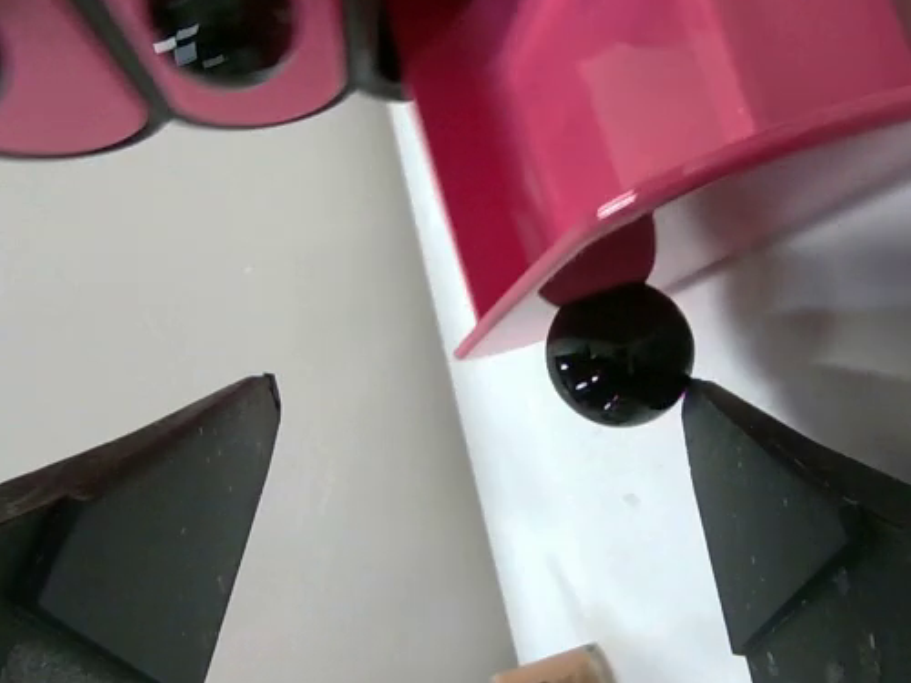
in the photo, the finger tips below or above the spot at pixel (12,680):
Above.
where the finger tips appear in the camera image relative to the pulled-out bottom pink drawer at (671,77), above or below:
Below.
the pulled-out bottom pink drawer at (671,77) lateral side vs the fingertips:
Right.
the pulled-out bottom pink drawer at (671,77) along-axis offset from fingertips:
2.0 in.
